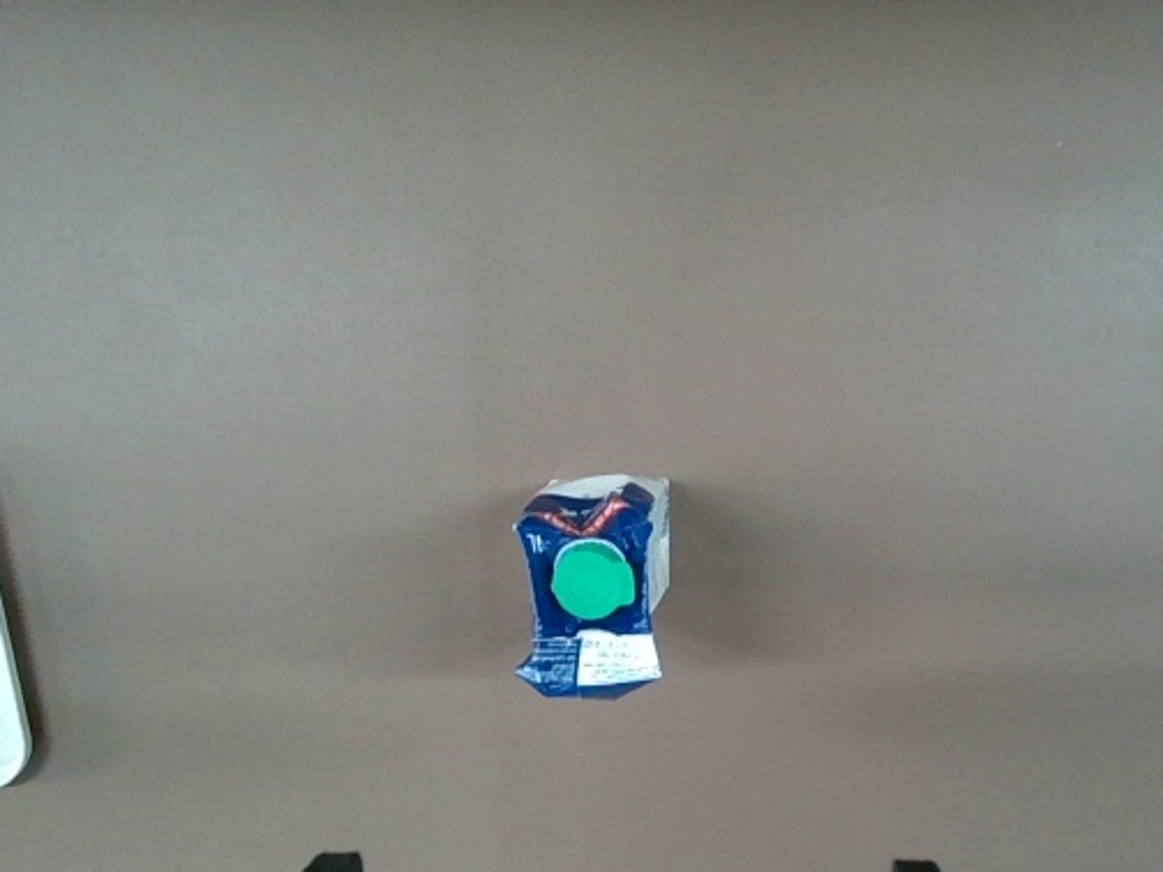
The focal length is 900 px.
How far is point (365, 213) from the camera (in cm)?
52.1
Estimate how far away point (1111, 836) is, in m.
0.607
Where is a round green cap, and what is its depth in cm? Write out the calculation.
Position in the image: (589, 575)
Edge pixels: (552, 580), (633, 580)
Size in the image = 633 - 552 = 81 px
True size ≈ 3.4 cm
Depth = focal length × true size / size in the image = 900 × 3.4 / 81 = 37.8 cm
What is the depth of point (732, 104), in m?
0.513
